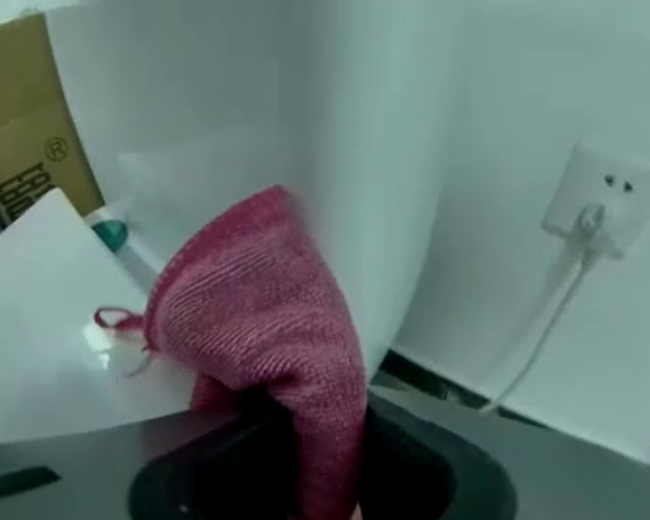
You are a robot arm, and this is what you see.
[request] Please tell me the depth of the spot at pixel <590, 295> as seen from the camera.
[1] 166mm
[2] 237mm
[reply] [2]
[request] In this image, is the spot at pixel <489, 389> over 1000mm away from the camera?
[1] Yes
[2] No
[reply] [2]
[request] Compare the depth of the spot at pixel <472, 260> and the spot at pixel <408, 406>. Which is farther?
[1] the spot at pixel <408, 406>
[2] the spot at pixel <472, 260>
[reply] [2]
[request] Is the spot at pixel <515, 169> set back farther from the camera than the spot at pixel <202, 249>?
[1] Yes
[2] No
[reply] [1]
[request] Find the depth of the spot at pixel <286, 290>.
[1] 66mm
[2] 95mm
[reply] [2]
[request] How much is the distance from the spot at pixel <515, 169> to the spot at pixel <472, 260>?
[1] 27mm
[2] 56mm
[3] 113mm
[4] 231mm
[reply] [3]
